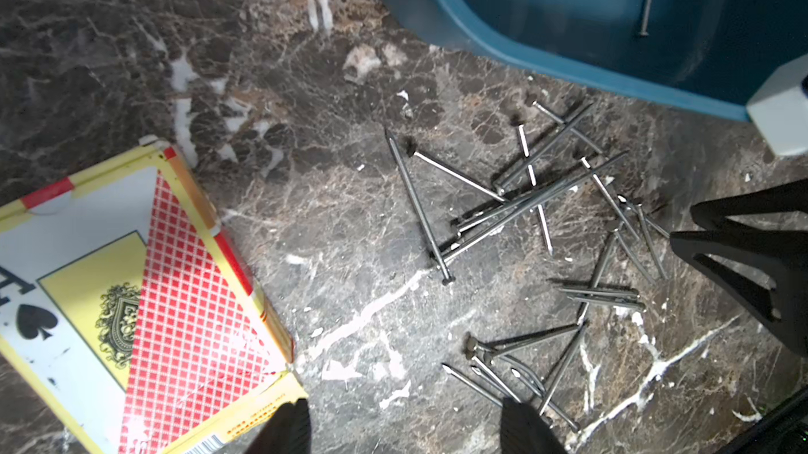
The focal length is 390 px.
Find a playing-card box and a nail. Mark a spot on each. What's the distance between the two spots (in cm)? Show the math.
Playing-card box: at (102, 279), depth ≈ 12.1 cm
Nail: at (392, 143), depth ≈ 17.1 cm
Difference across the image ≈ 10.1 cm
Depth difference = 17.1 - 12.1 = 5.0 cm
Total distance = √(difference across the image² + depth difference²) = √(10.1² + 5.0²) = 11.3 cm
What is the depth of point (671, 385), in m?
0.295
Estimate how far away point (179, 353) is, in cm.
13.4
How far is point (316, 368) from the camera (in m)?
0.175
